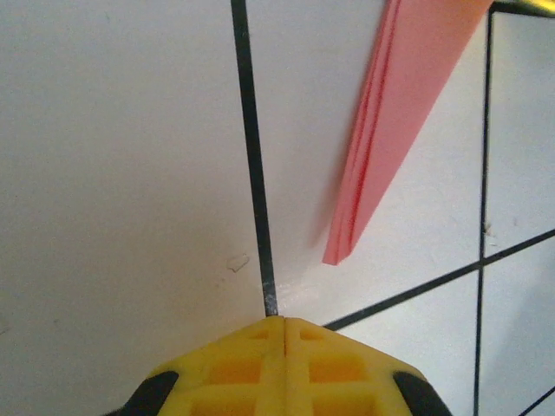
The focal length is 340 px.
(1) How much farther off is the spot at <421, 258> than the spot at <206, 145> in centimeters? Number only.
Solution: 4.4
(2) Depth to the spot at <42, 63>, please. Report lengths in centimeters. Number only.
Solution: 6.5
(3) How much is the distance from the spot at <421, 258> to the spot at <358, 126> in centimeters? Number only.
Solution: 5.7
